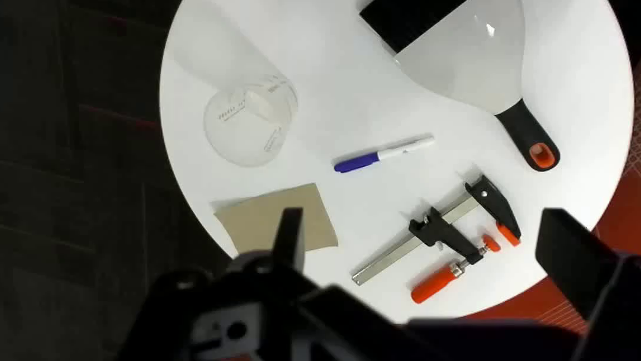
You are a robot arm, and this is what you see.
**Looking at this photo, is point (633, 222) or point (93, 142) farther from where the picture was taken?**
Point (93, 142).

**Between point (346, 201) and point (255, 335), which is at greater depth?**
Point (346, 201).

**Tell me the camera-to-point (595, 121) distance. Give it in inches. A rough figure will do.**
20 in.

